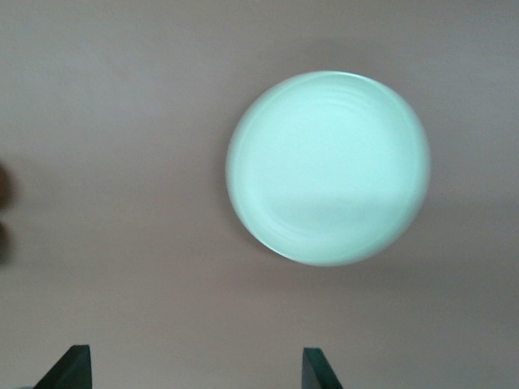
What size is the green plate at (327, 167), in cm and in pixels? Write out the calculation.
Actual size ≈ 24.0 cm
Edge pixels: (226, 168), (429, 168)
Size in pixels = 429 - 226 = 203 px
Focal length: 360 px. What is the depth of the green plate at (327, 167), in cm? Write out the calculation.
Depth = focal length * actual size / size in pixels = 360 * 24.0 / 203 = 42.6 cm
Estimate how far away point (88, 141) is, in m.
0.451
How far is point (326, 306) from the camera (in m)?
0.471
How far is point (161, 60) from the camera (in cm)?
42.3
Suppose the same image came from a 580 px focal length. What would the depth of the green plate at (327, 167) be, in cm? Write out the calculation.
Depth = focal length * actual size / size in pixels = 580 * 24.0 / 203 = 68.6 cm
